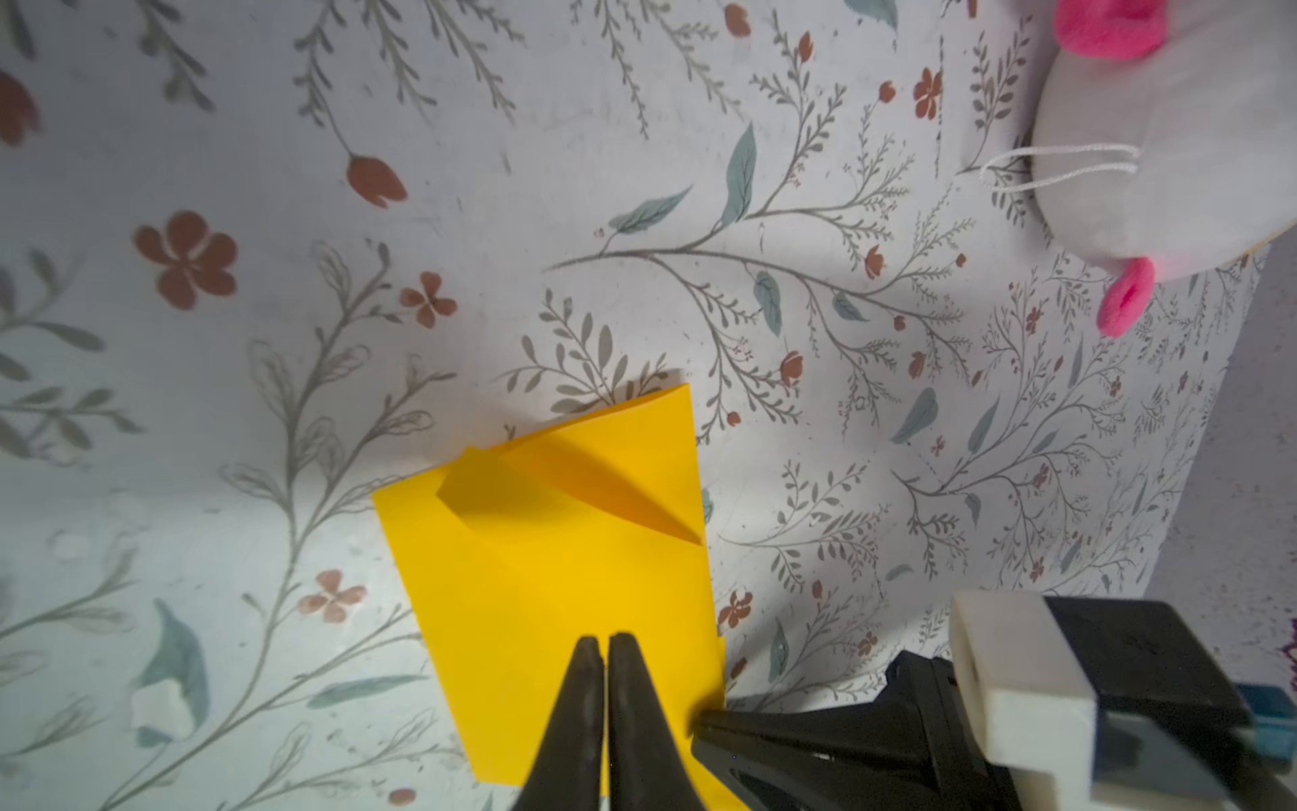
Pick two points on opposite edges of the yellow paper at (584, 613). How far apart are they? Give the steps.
Real size ≈ 10.1 cm
Endpoints: (424, 635), (711, 597)
Size in the image = √((711 - 424)² + (635 - 597)²) = 290 px
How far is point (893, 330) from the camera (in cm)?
19.2
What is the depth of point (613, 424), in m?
0.139
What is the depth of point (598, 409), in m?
0.139
